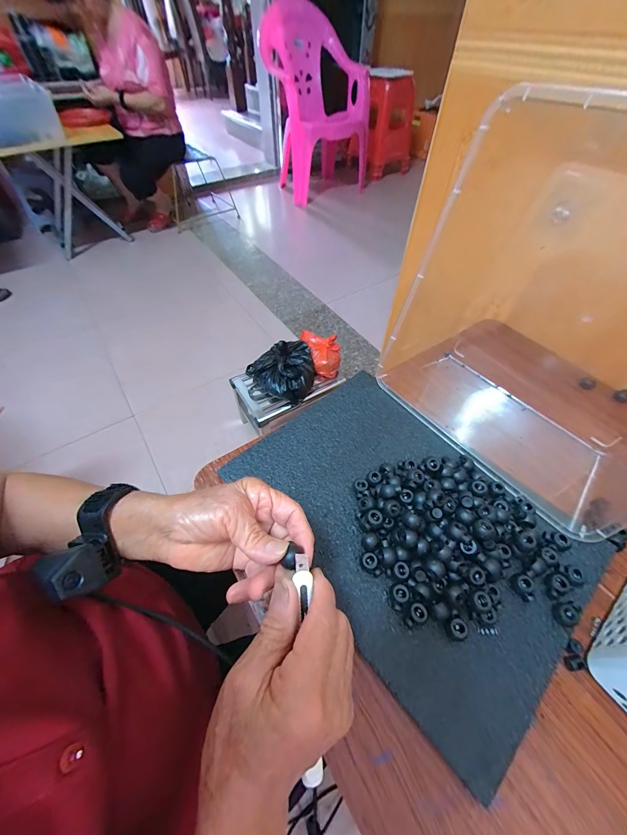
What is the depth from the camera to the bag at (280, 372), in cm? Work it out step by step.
Edges: (255, 387), (307, 344)
True span parallel to the image plane ≈ 18.9 cm
Apparent span = √((307 - 255)² + (387 - 344)²) = 67 px
Focal length ≈ 310 px
Depth = focal length · true span / apparent span = 310 · 18.9 / 67 = 87.4 cm
